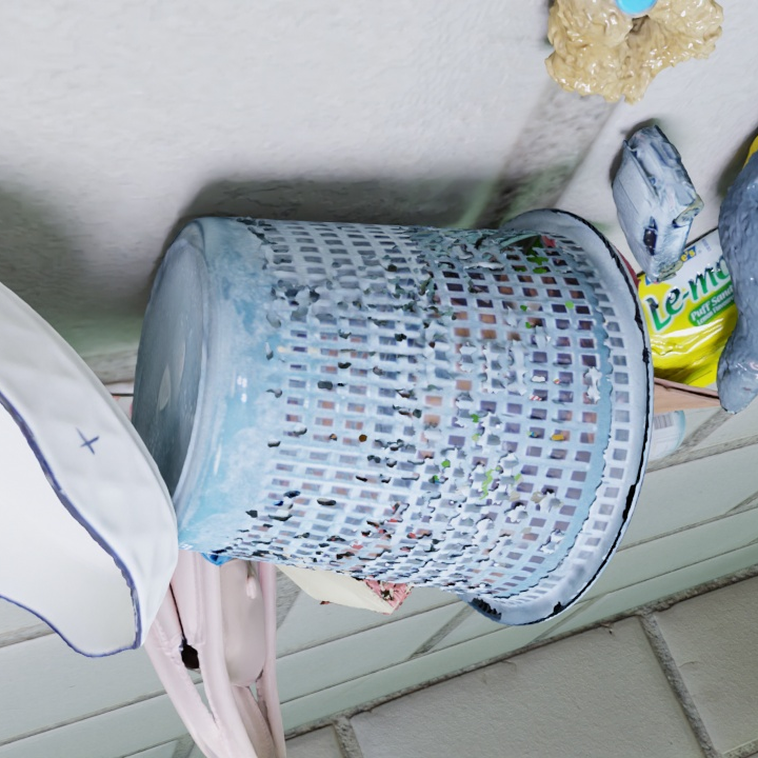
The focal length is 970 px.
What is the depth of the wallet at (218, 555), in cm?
64.3
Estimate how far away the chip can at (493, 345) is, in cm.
63.7
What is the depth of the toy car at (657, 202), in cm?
56.5
